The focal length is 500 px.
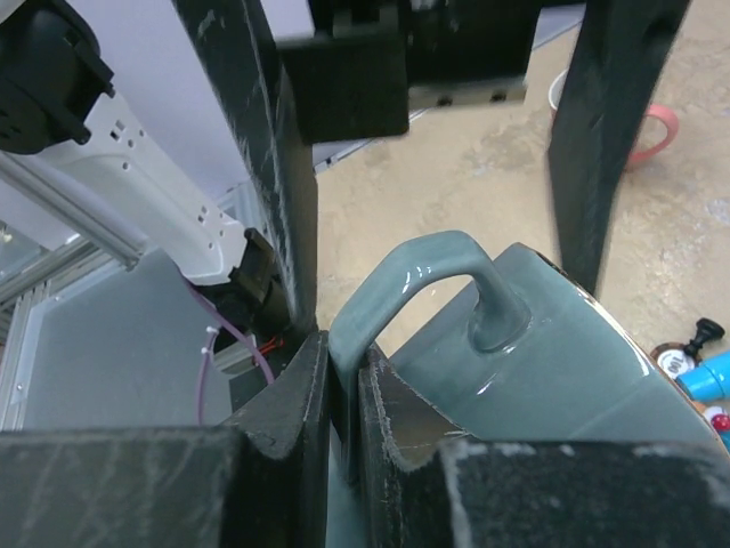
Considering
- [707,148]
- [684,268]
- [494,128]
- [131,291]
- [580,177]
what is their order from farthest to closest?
[131,291], [494,128], [707,148], [684,268], [580,177]

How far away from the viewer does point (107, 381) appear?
2.326ft

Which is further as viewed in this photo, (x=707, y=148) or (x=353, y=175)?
(x=353, y=175)

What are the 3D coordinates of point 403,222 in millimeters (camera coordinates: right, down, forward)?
(47, -65, 626)

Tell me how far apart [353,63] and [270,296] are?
1.354 ft

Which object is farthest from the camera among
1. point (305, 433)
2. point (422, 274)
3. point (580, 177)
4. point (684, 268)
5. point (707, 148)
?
point (707, 148)

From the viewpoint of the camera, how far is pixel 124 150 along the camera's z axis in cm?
37.3

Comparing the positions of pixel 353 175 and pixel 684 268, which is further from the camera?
pixel 353 175

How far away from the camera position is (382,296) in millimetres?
113

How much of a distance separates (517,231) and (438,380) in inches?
17.86

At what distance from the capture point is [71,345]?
797mm

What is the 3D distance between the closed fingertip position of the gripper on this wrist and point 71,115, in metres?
0.297

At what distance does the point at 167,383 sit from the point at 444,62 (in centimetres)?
60.6

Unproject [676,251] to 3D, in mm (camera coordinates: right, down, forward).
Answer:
(289, -20, 466)

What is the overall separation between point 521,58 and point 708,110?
0.484 metres

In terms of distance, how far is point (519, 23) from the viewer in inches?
6.06

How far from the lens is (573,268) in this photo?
0.148 meters

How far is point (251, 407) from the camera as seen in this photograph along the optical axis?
8.8 centimetres

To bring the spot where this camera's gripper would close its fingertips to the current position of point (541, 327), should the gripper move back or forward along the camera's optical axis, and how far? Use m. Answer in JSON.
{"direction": "back", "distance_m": 0.025}

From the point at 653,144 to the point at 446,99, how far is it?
444 millimetres

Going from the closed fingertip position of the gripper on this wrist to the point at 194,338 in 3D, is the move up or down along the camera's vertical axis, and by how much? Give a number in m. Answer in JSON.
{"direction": "down", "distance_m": 0.061}

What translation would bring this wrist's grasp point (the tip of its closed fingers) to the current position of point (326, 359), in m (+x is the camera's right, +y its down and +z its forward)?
(-0.002, -0.008, -0.030)

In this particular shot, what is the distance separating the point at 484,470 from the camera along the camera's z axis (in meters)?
0.033

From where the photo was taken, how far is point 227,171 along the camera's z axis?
30.87 inches

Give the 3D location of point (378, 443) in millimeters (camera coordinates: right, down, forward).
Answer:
(2, 23, 68)

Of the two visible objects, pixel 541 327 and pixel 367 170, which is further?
pixel 367 170

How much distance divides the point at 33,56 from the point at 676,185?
21.93 inches
